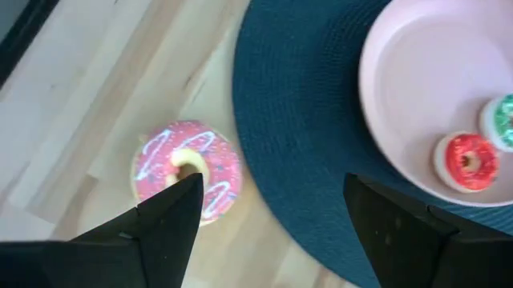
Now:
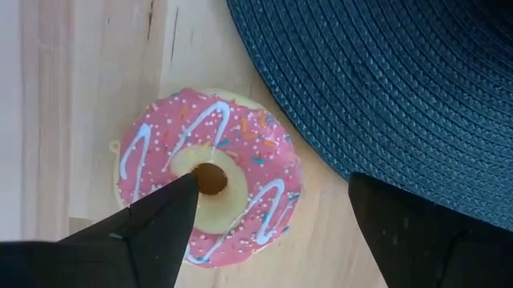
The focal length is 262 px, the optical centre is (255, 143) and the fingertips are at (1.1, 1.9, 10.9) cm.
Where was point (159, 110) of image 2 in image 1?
[177, 125]
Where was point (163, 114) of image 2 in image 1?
[179, 127]
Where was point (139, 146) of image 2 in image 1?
[159, 140]
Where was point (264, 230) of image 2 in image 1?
[210, 208]
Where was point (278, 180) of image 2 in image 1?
[227, 182]
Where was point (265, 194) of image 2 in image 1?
[217, 187]
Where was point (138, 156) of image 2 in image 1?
[156, 144]
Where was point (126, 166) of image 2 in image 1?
[147, 147]
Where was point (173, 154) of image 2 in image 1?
[176, 150]
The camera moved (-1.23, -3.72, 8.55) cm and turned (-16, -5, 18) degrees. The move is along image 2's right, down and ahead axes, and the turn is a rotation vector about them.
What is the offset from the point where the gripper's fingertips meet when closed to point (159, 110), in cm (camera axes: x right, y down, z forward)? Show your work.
In image 1: (177, 125)
Lens distortion: small
Without the rotation = (177, 125) rotated by (16, 5, -18) degrees = (185, 73)
Parallax in y = 73 - 110 = -37 px
Pixels from centre = 73 - 143 = -70 px
Depth = (focal length * move down - pixels from centre * move ahead) / parallax = (262 * (-3.72) - (-70) * 8.55) / (-37) = (-974.64 - (-598.5)) / (-37) = -376.14 / (-37) = 10.2 cm
Right of the camera = (x - centre x) * depth / focal length = (159 - 255) * 10.2 / 262 = -3.7 cm
Down from the camera = (y - centre y) * depth / focal length = (110 - 143) * 10.2 / 262 = -1.3 cm
From the fingertips = (right, down, depth) - fingertips = (-3.7, -1.3, 10.2) - (1.1, 1.9, 10.9) = (-4.8, -3.2, -0.7) cm
Between the fingers? no
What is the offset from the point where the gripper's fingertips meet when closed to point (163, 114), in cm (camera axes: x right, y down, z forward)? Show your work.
In image 1: (179, 127)
Lens distortion: small
Without the rotation = (179, 127) rotated by (16, 5, -18) degrees = (187, 75)
Parallax in y = 75 - 114 = -39 px
Pixels from centre = 75 - 143 = -68 px
Depth = (focal length * move down - pixels from centre * move ahead) / parallax = (262 * (-3.72) - (-68) * 8.55) / (-39) = (-974.64 - (-581.4)) / (-39) = -393.24 / (-39) = 10.1 cm
Right of the camera = (x - centre x) * depth / focal length = (163 - 255) * 10.1 / 262 = -3.5 cm
Down from the camera = (y - centre y) * depth / focal length = (114 - 143) * 10.1 / 262 = -1.1 cm
From the fingertips = (right, down, depth) - fingertips = (-3.5, -1.1, 10.1) - (1.1, 1.9, 10.9) = (-4.6, -3.0, -0.8) cm
Between the fingers? no
